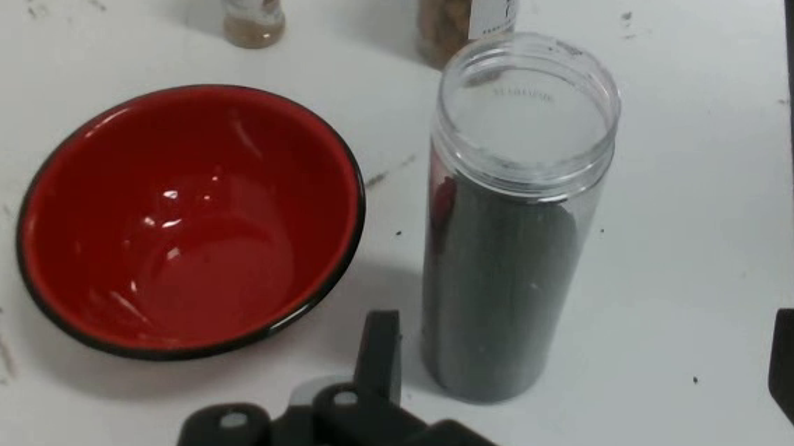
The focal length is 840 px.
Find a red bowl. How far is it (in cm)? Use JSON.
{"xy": [193, 218], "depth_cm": 45.0}
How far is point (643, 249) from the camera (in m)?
0.464
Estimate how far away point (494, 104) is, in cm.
28.1
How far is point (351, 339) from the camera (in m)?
0.425
